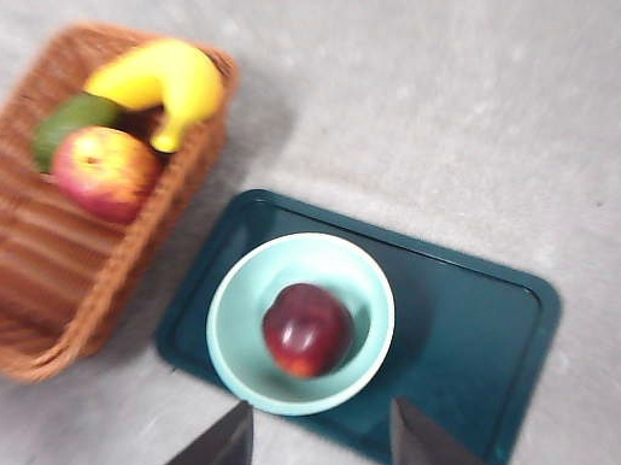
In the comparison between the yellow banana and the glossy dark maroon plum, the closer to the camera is the glossy dark maroon plum.
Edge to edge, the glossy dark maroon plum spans 0.056 meters.
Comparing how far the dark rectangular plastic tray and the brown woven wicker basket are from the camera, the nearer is the dark rectangular plastic tray.
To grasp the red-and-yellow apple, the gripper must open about 0.075 meters.
